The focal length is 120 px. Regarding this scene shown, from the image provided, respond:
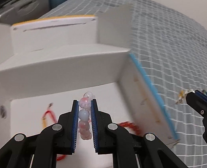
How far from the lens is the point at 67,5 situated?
0.701 meters

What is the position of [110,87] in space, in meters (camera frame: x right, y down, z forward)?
(0.019, 0.011, 0.360)

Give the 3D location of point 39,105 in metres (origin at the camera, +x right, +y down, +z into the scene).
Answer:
(-0.165, 0.058, 0.286)

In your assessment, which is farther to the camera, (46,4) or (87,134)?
(46,4)

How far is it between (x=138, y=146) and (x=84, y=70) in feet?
0.779

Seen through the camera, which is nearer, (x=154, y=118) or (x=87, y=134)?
(x=87, y=134)

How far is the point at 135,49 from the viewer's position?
50.4cm

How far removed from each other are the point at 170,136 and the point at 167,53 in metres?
0.475

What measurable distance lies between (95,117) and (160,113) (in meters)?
0.178

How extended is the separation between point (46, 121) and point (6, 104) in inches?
4.73

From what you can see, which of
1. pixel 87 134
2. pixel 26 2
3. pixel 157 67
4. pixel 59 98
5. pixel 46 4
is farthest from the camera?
pixel 46 4

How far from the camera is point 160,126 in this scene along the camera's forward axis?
0.728 ft

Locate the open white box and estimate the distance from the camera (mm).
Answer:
(64, 72), 264 mm

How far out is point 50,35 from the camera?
39.6 cm

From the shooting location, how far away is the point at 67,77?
284 mm

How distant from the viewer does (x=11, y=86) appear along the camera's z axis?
234 millimetres

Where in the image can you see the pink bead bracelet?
[84,115]

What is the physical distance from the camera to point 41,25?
0.366 m

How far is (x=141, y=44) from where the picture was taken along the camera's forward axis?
21.20 inches
